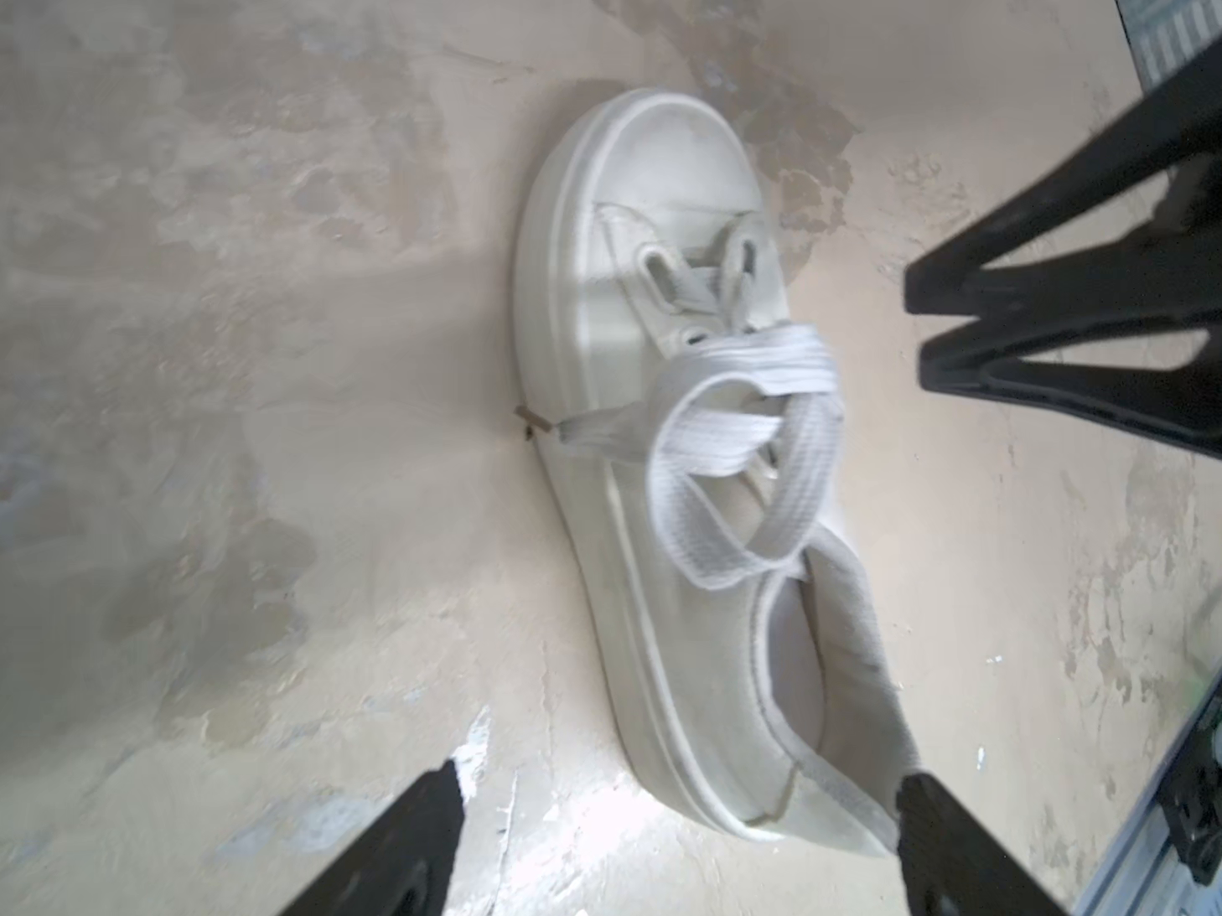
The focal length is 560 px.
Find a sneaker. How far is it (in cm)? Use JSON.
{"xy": [686, 404], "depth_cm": 12.8}
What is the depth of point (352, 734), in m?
0.166
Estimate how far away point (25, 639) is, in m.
0.136
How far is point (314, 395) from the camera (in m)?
0.173
